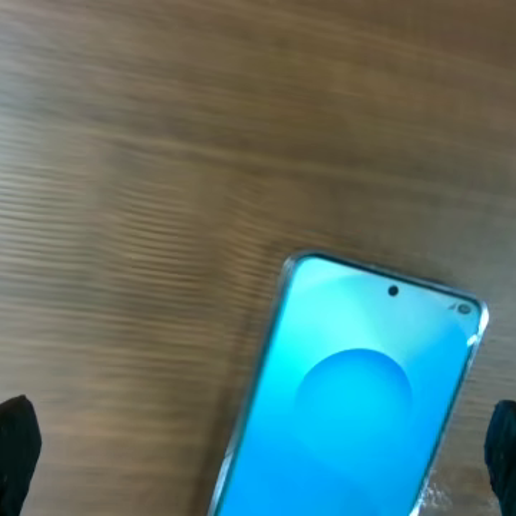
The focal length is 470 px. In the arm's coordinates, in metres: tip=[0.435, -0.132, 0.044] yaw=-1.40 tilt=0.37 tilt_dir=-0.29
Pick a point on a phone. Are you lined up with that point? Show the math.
Phone: at (376, 330)
Going straight down, the gripper lands at: (237, 341)
Gap right in the picture ≈ 0.043 m
Gap up in the picture ≈ 0.005 m
Picture right, in the arm's axes = (cos(yaw), sin(yaw)) = (cos(-1.40), sin(-1.40)) = (0.170, -0.985)
Picture up, in the arm's axes = (-sin(yaw), cos(yaw)) = (0.985, 0.170)
Move = gap right × picture right + gap up × picture up = 0.043 × (0.170, -0.985) + 0.005 × (0.985, 0.170) = (0.012, -0.042) m
New position = tip + move = (0.435, -0.132) + (0.012, -0.042) = (0.447, -0.174) m
Length of the move = √(0.012² + (-0.042)²) = 0.044 m
Lined up (within 0.02 m)? 0.044 ≥ 0.02, so no
